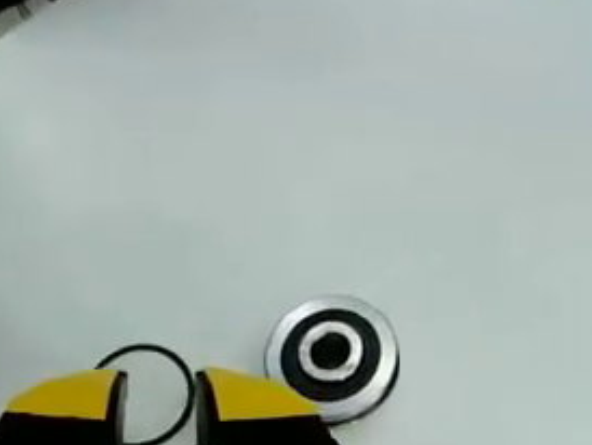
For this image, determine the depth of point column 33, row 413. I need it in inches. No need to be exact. 3 in.
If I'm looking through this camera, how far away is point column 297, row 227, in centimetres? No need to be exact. 20 cm.
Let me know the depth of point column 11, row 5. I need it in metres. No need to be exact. 2.58 m.
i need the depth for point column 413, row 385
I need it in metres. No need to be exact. 0.15 m.
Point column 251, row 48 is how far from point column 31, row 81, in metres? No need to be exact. 0.20 m.
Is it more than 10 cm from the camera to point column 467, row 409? Yes.
